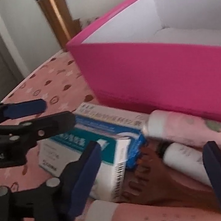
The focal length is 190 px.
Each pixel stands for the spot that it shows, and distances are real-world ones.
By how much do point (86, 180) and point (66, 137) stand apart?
0.364 feet

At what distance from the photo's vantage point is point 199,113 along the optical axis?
0.560 feet

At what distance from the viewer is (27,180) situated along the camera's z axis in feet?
0.760

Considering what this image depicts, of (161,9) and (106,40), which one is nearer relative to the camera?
(106,40)

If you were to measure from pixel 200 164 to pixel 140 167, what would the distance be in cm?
5.7

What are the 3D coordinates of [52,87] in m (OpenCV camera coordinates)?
(-0.124, -0.046, 0.385)

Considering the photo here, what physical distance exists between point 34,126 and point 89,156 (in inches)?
2.60

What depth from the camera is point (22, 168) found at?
0.824 ft

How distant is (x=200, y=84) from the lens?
0.143 m

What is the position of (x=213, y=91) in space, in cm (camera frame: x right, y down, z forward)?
(8.4, -1.6, 13.9)

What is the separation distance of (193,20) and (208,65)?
26.1cm

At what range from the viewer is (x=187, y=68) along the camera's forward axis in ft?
0.456

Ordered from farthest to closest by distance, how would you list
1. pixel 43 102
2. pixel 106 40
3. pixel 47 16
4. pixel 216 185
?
pixel 47 16 → pixel 106 40 → pixel 43 102 → pixel 216 185

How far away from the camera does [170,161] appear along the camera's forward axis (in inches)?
6.38

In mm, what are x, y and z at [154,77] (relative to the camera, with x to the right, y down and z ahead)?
(41, -31, 172)

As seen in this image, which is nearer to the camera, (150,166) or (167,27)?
(150,166)

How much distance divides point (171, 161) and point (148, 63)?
0.301ft

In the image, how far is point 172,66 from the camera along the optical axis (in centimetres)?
14.7

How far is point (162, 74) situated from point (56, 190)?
12.9 centimetres

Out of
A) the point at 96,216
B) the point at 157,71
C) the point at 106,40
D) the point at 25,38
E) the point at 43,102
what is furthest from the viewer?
the point at 25,38

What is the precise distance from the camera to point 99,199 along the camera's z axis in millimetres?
164

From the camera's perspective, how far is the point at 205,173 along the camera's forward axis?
0.463ft

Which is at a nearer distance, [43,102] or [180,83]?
[180,83]
